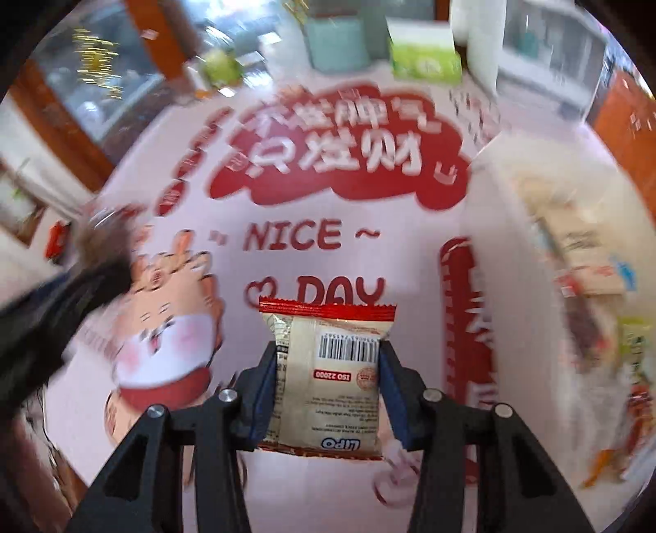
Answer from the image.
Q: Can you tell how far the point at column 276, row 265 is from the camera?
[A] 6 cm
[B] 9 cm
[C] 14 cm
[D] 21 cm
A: [D]
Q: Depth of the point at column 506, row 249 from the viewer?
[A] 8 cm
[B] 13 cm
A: [B]
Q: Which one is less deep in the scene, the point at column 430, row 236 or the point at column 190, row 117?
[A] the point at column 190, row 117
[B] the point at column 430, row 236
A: [B]
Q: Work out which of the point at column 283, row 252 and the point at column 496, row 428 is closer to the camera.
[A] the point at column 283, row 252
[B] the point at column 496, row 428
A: [B]
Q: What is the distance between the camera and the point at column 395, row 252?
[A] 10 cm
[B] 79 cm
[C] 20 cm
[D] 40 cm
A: [C]
